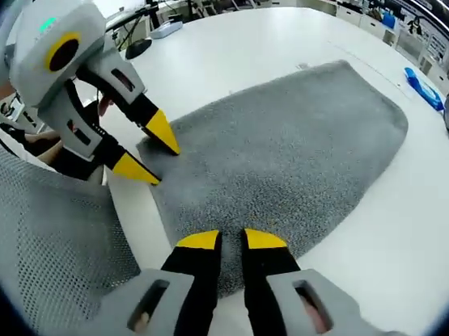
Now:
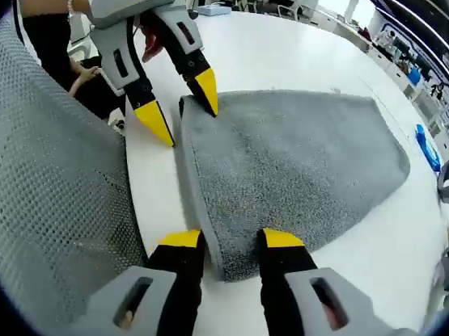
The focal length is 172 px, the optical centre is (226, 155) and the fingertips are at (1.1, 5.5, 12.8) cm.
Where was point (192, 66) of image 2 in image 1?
[140, 115]
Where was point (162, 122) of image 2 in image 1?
[141, 169]
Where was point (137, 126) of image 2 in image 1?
[118, 180]
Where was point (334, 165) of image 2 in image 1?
[314, 153]
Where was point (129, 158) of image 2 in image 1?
[117, 208]
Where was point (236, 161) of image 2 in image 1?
[198, 188]
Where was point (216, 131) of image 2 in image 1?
[178, 167]
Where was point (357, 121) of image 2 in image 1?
[333, 92]
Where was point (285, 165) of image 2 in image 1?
[245, 178]
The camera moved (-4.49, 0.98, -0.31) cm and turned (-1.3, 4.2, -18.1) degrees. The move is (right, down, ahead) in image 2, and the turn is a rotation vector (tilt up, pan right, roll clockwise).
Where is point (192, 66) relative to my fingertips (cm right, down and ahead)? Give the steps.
Match in image 1: (140, 115)
Lens distortion: too large to triangulate
Depth by eye ≈ 13.7 cm
Right of the camera ≈ -3.1 cm
Down from the camera ≈ -7.9 cm
From the fingertips = (right, down, depth) - fingertips = (-3.1, -7.9, 13.7) - (1.1, 5.5, 12.8) = (-4.2, -13.4, 0.9) cm
Between the fingers? no
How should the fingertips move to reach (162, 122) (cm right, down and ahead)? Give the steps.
Match in image 1: (141, 169)
Lens distortion: too large to triangulate
Depth by eye ≈ 14.0 cm
Right of the camera ≈ -5.6 cm
Down from the camera ≈ -2.9 cm
From the fingertips = (right, down, depth) - fingertips = (-5.6, -2.9, 14.0) - (1.1, 5.5, 12.8) = (-6.7, -8.4, 1.2) cm
Between the fingers? no
